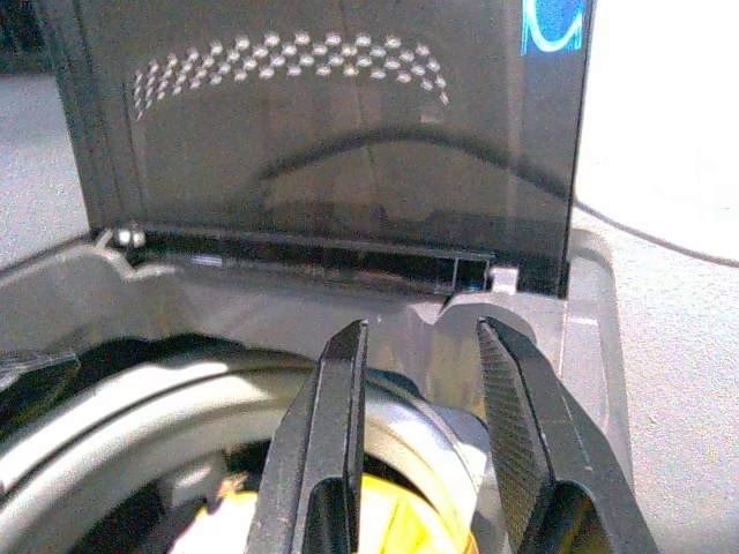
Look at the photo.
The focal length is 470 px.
depth of the spot at pixel <101, 301>
A: 28.9 centimeters
B: 42.4 centimeters

B

depth of the spot at pixel <435, 186>
A: 14.6 centimeters
B: 31.1 centimeters

B

depth of the spot at pixel <535, 307>
A: 12.9 centimeters
B: 26.7 centimeters

B

depth of the spot at pixel <591, 423>
A: 10.6 centimeters
B: 7.5 centimeters

B

depth of the spot at pixel <94, 132>
A: 41.2 centimeters
B: 76.4 centimeters
C: 141.8 centimeters
D: 263.1 centimeters

A

depth of the spot at pixel <465, 284>
A: 63.5 centimeters
B: 14.5 centimeters
C: 30.4 centimeters

C

depth from camera for the spot at pixel <546, 362>
A: 59.9 centimeters
B: 16.5 centimeters
C: 8.6 centimeters
D: 31.4 centimeters

C

What's the as-the-crow-flies distance from the spot at pixel <94, 132> to the spot at pixel <546, 362>?
A: 44.8 centimeters
B: 22.8 centimeters

A

